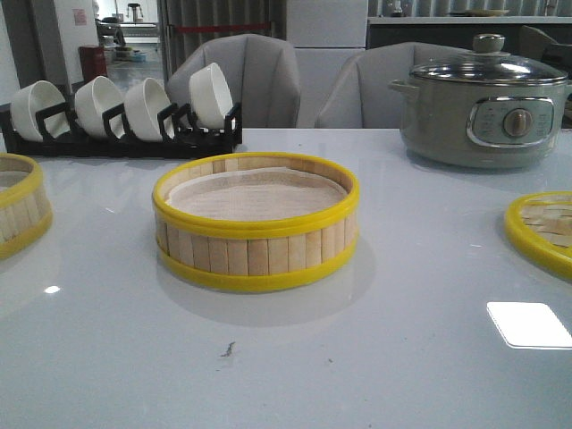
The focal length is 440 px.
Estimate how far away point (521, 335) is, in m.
0.350
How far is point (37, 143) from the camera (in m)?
0.768
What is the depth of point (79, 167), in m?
0.747
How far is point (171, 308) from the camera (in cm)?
38.5
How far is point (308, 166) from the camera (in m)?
0.558
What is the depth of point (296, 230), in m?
0.387
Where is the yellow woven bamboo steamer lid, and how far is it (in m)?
(540, 224), 0.471 m
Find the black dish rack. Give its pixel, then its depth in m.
(176, 139), 0.755 m
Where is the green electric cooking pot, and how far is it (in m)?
(510, 123), 0.624 m
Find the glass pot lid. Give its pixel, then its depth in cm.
(488, 62), 69.8 cm
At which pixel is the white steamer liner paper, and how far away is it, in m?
(253, 194), 0.546 m
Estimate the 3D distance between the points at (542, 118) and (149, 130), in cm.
60.7
